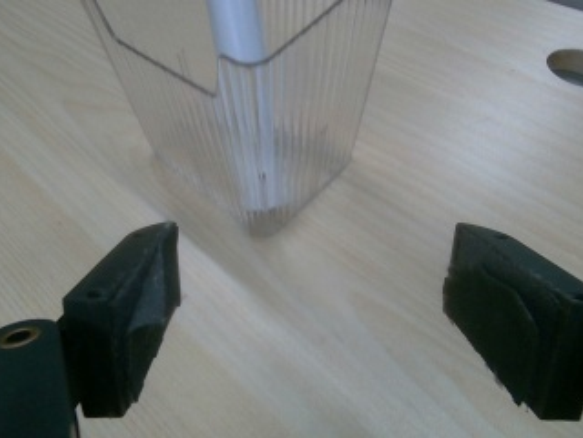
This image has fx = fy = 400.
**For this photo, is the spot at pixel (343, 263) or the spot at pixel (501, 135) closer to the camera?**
The closer one is the spot at pixel (343, 263).

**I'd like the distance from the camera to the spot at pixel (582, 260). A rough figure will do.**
Maybe 20 centimeters.

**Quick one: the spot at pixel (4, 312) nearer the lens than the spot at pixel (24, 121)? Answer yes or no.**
yes

